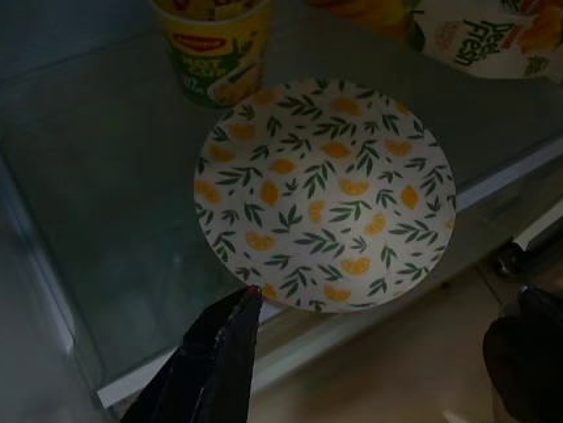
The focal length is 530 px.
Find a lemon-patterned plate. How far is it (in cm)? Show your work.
Pixel: (326, 189)
Endpoints: (195, 195), (454, 195)
Size in pixels = 454 − 195 = 259 px
True size ≈ 14.0 cm
Distance from the camera = focal length × true size / size in pixels = 530 × 14.0 / 259 = 28.6 cm
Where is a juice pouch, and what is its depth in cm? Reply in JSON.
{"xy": [465, 4], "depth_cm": 29.3}
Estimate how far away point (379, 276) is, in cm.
27.4
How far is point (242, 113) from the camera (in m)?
0.287
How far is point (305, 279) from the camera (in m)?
0.267
